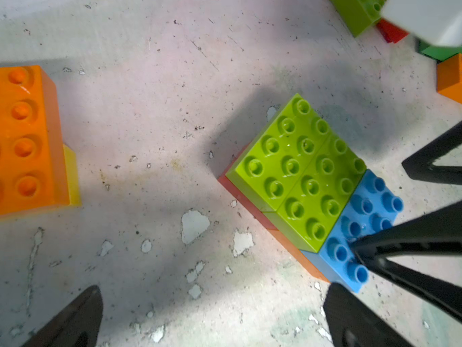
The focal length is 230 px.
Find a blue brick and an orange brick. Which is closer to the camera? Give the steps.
Blue brick: at (374, 207), depth ~ 13.4 cm
Orange brick: at (16, 178), depth ~ 9.9 cm
Comparison: 9.9 < 13.4
Answer: orange brick
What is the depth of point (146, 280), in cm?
13.7
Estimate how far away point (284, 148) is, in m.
0.131
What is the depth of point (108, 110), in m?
0.151
